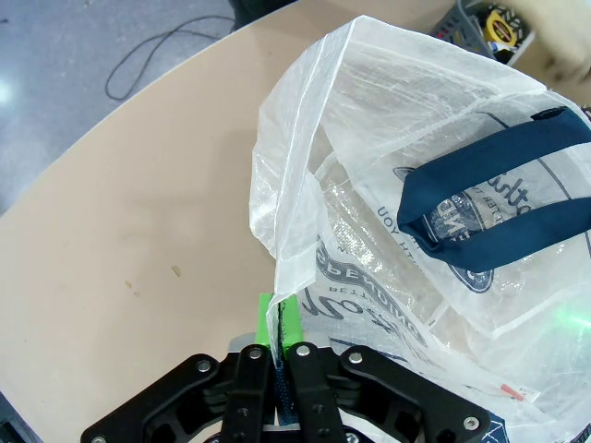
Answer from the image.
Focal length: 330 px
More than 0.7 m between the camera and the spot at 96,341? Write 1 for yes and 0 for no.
0
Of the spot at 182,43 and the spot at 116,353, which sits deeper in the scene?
The spot at 182,43, by depth.
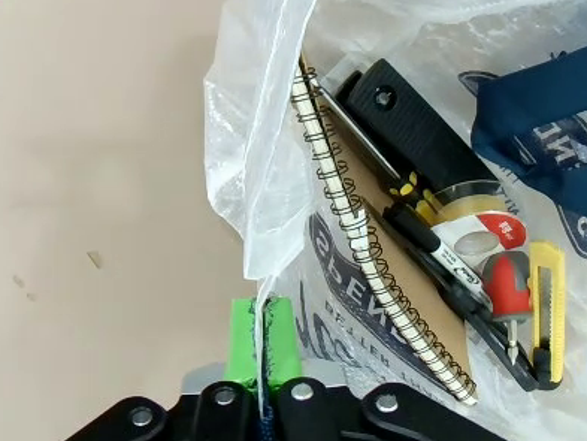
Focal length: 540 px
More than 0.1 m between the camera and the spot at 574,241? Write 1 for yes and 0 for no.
1
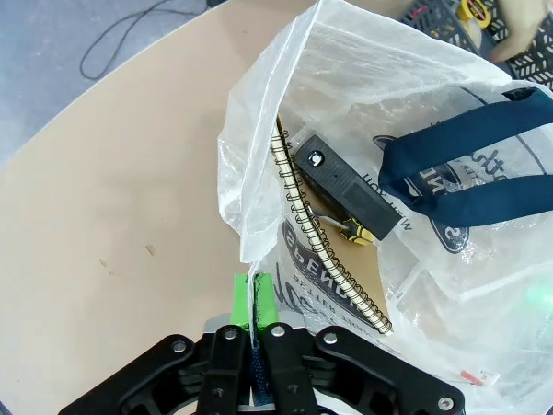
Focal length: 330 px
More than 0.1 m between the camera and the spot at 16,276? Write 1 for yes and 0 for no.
1
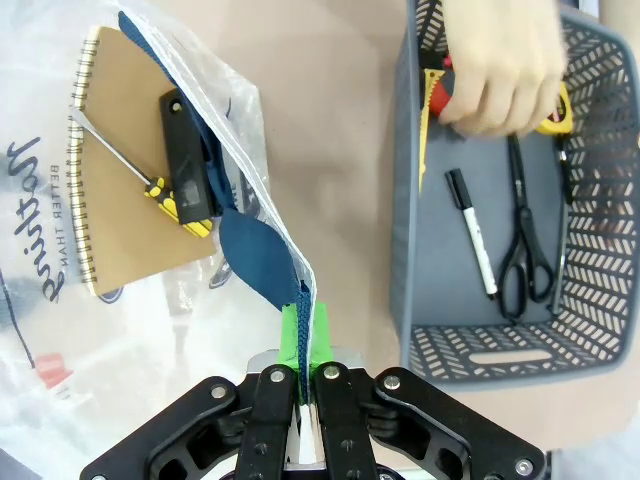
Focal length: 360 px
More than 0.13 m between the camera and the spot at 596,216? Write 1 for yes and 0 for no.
1
